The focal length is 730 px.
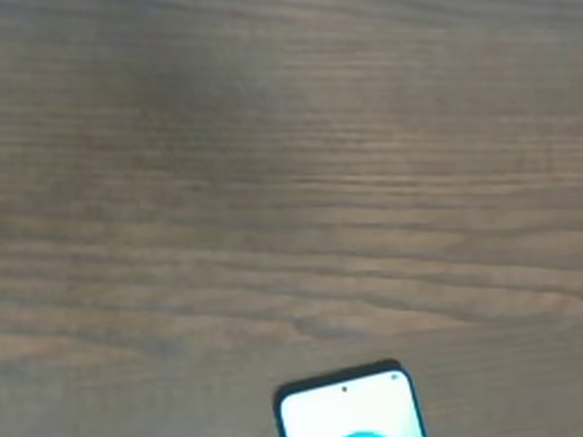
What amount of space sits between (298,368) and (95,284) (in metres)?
0.112

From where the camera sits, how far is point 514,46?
1.593 ft

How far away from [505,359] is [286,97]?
195mm

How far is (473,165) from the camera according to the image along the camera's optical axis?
0.448 metres

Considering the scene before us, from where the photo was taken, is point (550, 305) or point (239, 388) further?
point (550, 305)

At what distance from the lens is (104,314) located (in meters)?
0.363

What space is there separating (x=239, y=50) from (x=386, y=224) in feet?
0.427

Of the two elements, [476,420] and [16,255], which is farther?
[476,420]

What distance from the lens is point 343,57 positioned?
17.64 inches

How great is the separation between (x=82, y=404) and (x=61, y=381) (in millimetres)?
15

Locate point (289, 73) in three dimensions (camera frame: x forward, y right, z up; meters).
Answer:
(0.435, -0.001, 0.083)

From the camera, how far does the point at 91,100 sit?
39.8 centimetres

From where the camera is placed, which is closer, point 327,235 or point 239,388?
point 239,388

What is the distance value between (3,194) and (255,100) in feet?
0.479

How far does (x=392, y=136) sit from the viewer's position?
44.0 centimetres

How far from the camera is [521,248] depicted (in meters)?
0.439

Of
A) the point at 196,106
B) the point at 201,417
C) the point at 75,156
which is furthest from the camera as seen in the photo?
the point at 196,106

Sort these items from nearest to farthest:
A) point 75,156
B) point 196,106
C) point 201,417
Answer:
1. point 201,417
2. point 75,156
3. point 196,106

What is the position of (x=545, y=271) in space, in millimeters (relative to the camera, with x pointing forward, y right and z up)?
(439, 153, -32)

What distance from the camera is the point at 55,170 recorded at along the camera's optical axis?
0.380m

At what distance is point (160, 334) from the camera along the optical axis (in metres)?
0.367

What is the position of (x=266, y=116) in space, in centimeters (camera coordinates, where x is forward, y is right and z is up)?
(42.2, -1.4, 5.7)

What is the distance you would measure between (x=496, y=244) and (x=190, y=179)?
7.22 inches
